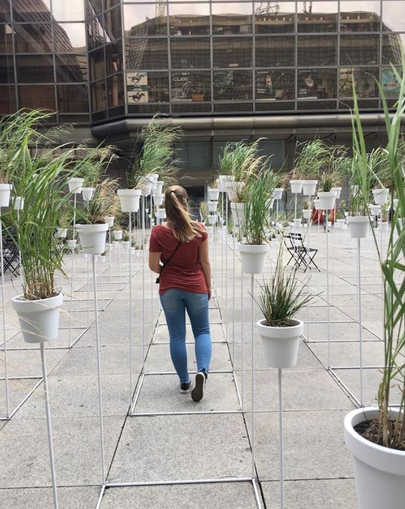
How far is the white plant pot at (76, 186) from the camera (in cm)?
387.9
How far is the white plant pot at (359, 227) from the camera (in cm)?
338.7
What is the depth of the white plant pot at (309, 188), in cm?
486.7
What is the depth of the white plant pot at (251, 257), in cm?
268.9
